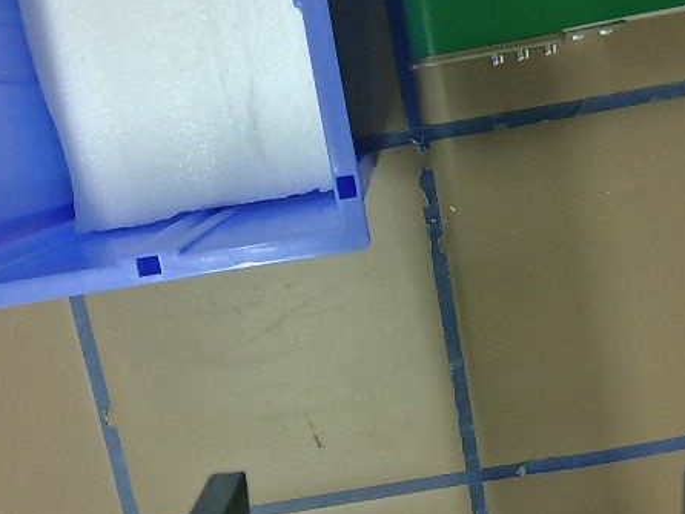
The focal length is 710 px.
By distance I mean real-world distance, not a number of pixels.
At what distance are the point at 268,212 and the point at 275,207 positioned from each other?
0.037 feet

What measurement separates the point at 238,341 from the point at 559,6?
29.2 cm

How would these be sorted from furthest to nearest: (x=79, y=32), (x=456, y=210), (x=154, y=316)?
(x=154, y=316) > (x=456, y=210) > (x=79, y=32)

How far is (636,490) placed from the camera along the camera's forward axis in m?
0.492

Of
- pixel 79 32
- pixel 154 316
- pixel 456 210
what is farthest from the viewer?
pixel 154 316

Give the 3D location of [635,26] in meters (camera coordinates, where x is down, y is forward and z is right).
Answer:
(-0.144, 0.426, 0.182)

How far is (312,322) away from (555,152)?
0.195 metres

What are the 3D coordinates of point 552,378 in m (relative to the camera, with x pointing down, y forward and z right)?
(0.083, 0.479, 0.143)

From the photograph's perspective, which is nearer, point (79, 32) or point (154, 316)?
point (79, 32)

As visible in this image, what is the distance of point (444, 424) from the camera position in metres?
0.492

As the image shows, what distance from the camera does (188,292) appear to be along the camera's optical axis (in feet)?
1.592

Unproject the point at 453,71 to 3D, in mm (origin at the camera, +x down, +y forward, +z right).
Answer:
(-117, 441, 70)

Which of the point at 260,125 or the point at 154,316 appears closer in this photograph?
the point at 260,125

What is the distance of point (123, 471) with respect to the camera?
51.7 centimetres

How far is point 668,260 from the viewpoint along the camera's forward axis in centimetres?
45.6

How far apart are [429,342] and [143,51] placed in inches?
10.06

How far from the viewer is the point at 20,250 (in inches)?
15.74

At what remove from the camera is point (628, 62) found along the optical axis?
0.431m

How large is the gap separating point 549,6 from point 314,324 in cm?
25.0

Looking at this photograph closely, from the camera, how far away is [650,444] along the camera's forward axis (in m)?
0.484

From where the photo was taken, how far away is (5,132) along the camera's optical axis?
1.319 ft

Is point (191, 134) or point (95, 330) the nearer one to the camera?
point (191, 134)

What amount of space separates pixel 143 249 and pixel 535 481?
316mm
